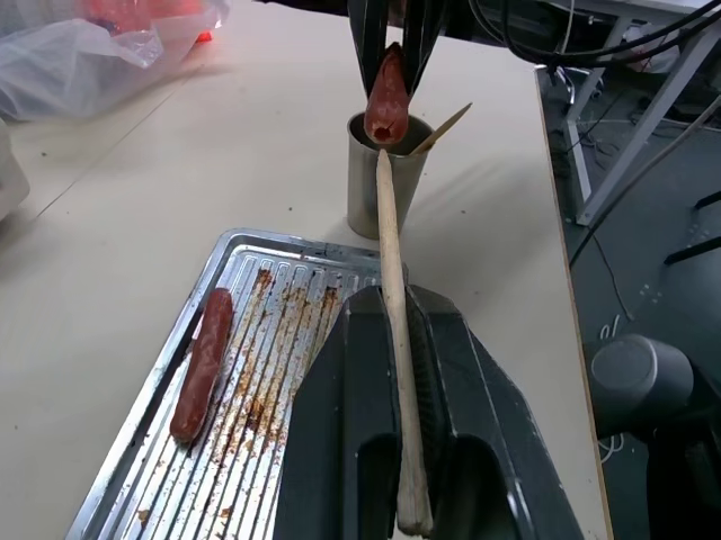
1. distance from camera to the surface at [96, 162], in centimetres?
38.4
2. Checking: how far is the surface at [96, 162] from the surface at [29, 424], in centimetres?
24.4
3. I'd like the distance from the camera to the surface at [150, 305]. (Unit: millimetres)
283
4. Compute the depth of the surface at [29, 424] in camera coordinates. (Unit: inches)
8.9
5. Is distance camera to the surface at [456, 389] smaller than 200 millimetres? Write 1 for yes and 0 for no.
1
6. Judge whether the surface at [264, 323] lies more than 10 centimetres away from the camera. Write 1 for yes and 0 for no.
1
